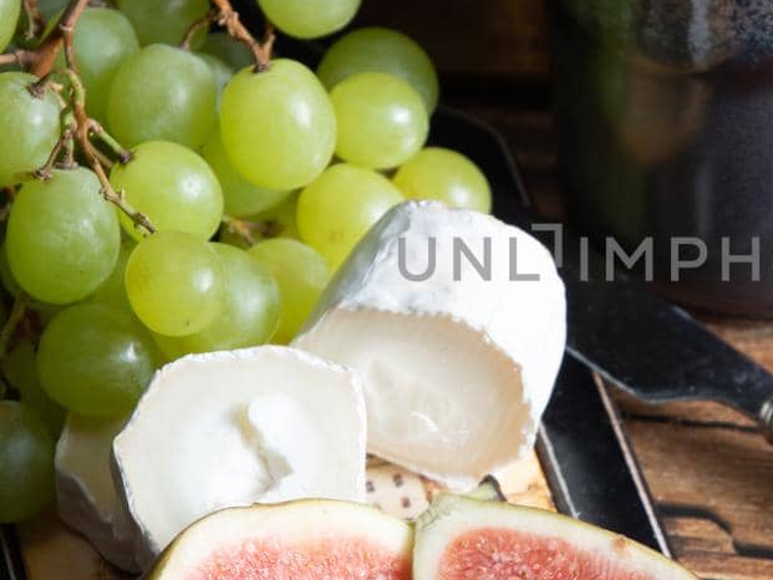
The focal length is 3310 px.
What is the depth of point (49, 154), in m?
0.54
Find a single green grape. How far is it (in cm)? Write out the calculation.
Pixel: (278, 126)
Endpoints: (265, 69), (291, 189)
Size in pixels = √((291 - 265)² + (189 - 69)²) = 123 px
Actual size ≈ 2.1 cm
Distance from the camera = focal length × actual size / size in pixels = 3310 × 2.1 / 123 = 56.5 cm
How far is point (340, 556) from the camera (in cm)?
51.3
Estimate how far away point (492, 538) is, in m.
0.52
